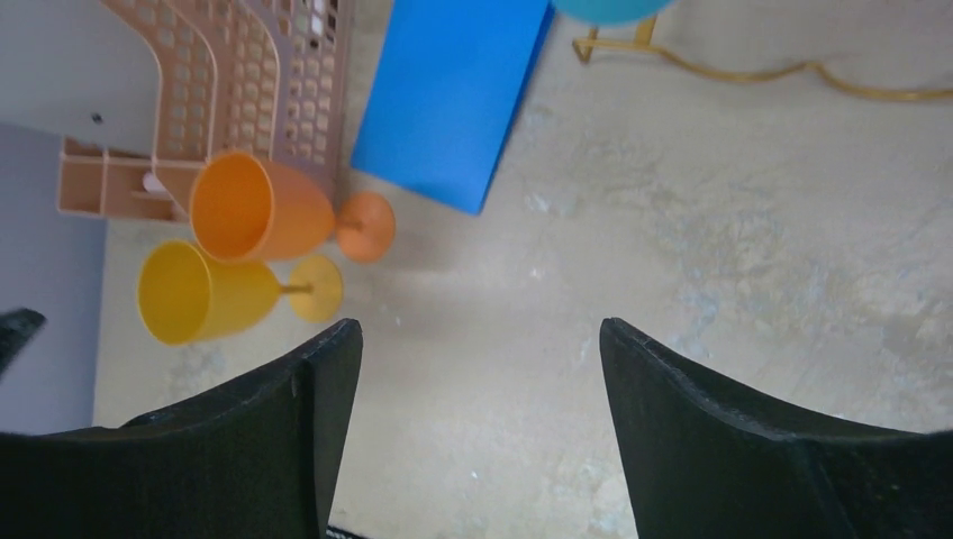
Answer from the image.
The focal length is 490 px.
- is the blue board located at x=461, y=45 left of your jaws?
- yes
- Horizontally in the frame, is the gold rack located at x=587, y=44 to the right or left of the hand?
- right
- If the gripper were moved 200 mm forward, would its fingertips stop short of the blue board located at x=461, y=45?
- yes
